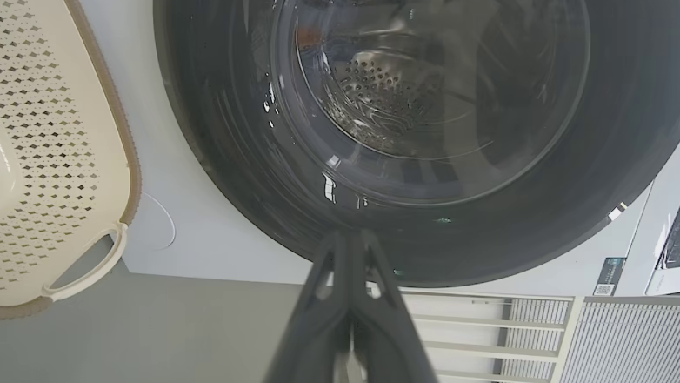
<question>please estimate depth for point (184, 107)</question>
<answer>Around 0.396 m</answer>
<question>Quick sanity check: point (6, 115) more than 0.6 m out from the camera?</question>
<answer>No</answer>
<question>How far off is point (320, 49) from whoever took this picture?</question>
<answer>Around 0.393 m</answer>
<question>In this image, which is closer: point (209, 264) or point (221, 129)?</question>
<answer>Point (221, 129)</answer>
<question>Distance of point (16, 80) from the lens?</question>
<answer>Around 0.427 m</answer>
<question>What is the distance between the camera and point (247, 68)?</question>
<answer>Around 0.381 m</answer>
